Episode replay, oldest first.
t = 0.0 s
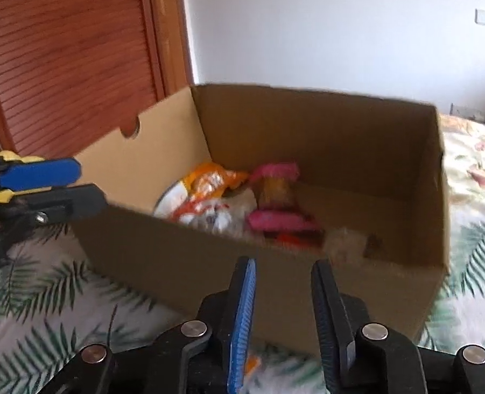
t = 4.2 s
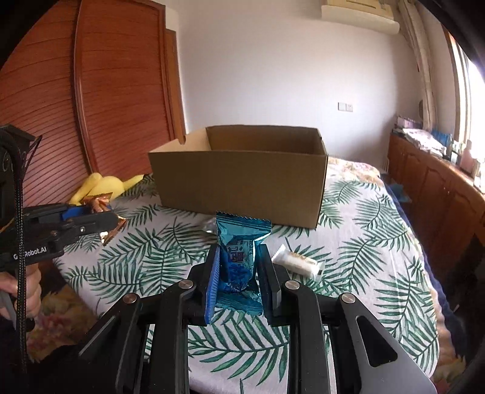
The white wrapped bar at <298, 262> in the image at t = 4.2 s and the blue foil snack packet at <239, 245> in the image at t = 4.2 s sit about 13 cm from each other.
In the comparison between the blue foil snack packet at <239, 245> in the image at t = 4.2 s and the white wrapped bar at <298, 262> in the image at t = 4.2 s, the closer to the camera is the blue foil snack packet.
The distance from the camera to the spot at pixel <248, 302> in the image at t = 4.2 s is 10 cm.
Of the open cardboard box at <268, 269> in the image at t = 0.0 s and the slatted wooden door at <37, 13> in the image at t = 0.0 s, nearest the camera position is the open cardboard box.
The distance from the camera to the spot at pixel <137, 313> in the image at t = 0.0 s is 29 cm.
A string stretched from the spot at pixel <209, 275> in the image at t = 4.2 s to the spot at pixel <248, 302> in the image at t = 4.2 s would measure 3 cm.
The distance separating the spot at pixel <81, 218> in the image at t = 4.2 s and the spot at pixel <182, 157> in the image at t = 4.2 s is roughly 19 cm.
